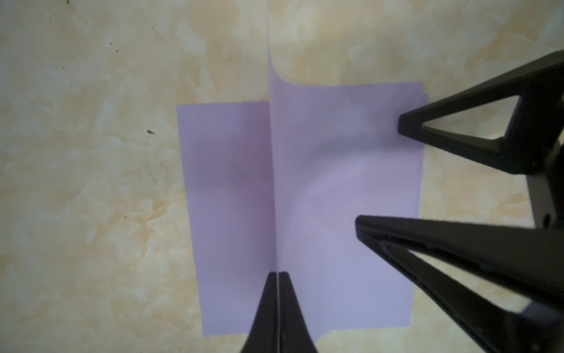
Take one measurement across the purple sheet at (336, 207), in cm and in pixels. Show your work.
Actual size ≈ 19.7 cm
Edges: (187, 200), (418, 211)
Apparent size = √((418 - 187)² + (211 - 200)²) = 231 px
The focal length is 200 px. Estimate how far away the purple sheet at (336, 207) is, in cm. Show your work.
Distance = focal length × actual size / apparent size = 200 × 19.7 / 231 = 17.1 cm
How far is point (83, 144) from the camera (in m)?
0.157
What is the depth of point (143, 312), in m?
0.184
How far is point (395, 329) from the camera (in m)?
0.191
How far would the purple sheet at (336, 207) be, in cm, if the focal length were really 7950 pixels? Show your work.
Distance = focal length × actual size / apparent size = 7950 × 19.7 / 231 = 678.0 cm
